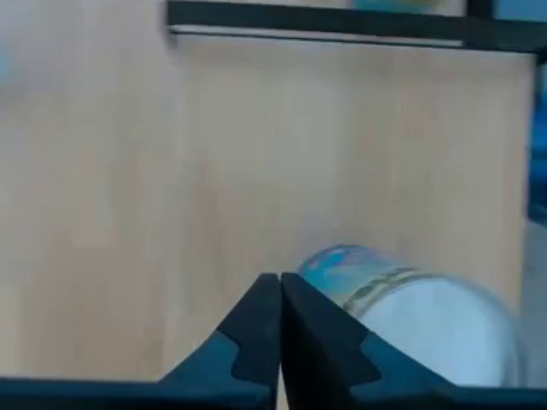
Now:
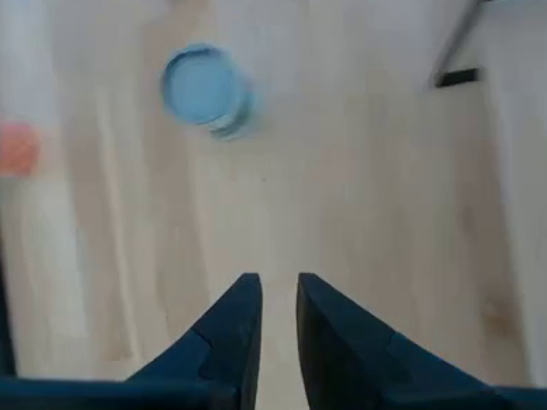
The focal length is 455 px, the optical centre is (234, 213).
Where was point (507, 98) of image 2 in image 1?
[184, 135]
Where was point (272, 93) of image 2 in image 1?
[15, 64]
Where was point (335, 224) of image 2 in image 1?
[62, 222]
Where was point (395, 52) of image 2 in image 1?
[152, 54]
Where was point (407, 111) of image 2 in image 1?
[154, 118]
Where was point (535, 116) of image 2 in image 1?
[205, 159]
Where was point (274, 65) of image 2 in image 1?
[23, 33]
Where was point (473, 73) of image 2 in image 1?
hidden
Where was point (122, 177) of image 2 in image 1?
out of view
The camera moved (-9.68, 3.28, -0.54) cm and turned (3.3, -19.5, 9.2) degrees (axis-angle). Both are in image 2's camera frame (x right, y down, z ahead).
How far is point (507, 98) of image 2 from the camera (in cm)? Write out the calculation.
Match in image 1: (184, 135)
Lens distortion: small
With the camera's turn undone = (184, 135) rotated by (-3.3, 19.5, -9.2) degrees = (330, 157)
Disparity in x = 330 − 507 = -177 px
Pixels from centre = 330 − 234 = 96 px
Depth = (focal length × move right − pixels from centre × move ahead) ÷ disparity = (455 × (-9.68) − 96 × (-0.54)) ÷ (-177) = (-4404.4 − (-51.84)) ÷ (-177) = -4352.56 ÷ (-177) = 24.6 cm
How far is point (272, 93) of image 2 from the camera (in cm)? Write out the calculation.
Match in image 1: (15, 64)
Lens distortion: small
With the camera's turn undone = (15, 64) rotated by (-3.3, 19.5, -9.2) degrees = (170, 127)
Disparity in x = 170 − 272 = -102 px
Pixels from centre = 170 − 234 = -64 px
Depth = (focal length × move right − pixels from centre × move ahead) ÷ disparity = (455 × (-9.68) − (-64) × (-0.54)) ÷ (-102) = (-4404.4 − 34.56) ÷ (-102) = -4438.96 ÷ (-102) = 43.5 cm
